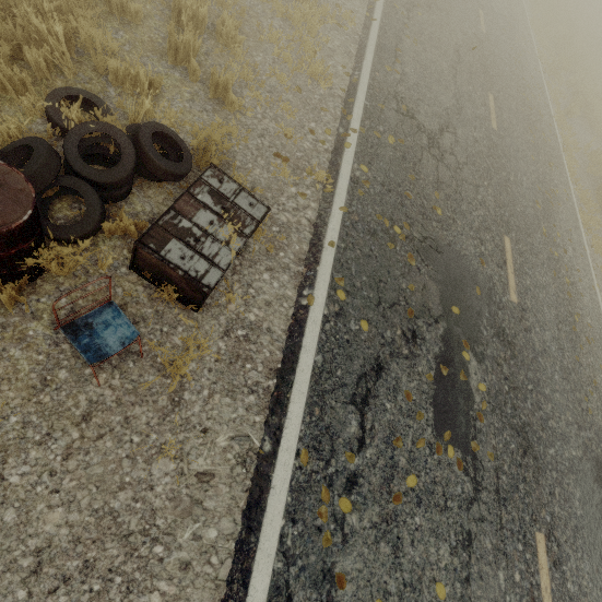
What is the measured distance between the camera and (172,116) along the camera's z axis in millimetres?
4267

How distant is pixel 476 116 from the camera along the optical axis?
8.40 meters

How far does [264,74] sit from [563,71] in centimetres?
1684

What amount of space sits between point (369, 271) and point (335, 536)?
10.1 feet

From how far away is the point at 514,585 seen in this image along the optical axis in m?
3.85

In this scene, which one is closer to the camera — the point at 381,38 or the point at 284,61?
the point at 284,61

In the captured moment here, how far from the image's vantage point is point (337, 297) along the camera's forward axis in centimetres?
432

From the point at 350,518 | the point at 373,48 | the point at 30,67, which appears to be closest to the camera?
the point at 350,518

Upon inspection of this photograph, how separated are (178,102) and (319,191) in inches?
83.5

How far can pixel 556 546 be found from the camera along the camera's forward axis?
440cm

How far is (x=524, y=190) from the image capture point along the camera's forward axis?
820 cm

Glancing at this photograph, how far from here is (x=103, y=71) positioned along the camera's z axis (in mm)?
4068

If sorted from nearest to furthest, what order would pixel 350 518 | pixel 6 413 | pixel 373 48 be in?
pixel 6 413 < pixel 350 518 < pixel 373 48

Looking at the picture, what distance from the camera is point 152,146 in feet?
11.4

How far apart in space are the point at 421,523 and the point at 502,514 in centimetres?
132

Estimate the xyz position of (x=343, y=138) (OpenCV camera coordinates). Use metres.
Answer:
(0.68, -2.61, 5.72)

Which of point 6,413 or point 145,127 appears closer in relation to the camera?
point 6,413

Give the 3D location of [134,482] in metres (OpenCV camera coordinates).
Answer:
(-1.34, 1.47, 2.76)

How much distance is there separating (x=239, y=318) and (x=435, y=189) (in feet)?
14.8

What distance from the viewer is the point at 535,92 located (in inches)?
468

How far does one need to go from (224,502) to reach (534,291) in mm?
6563

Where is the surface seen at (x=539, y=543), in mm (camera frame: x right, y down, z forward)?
(2967, 3028, 4268)

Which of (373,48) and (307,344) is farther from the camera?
(373,48)
